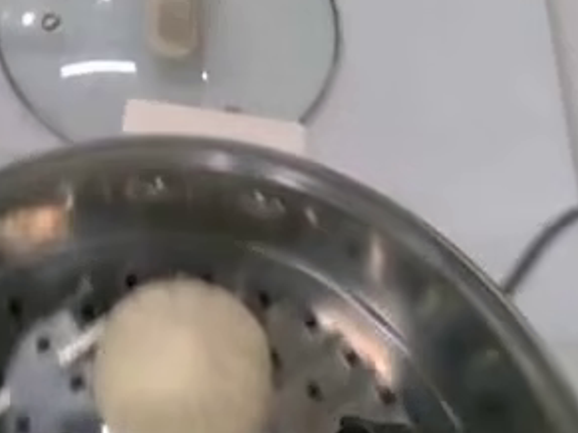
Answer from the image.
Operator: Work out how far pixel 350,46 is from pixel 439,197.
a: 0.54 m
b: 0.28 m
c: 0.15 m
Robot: c
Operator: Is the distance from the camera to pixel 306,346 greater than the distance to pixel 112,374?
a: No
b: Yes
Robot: b
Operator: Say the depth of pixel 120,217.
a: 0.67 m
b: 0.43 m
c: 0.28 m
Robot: c
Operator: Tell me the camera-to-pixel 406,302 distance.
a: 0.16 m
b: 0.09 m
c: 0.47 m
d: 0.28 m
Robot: d
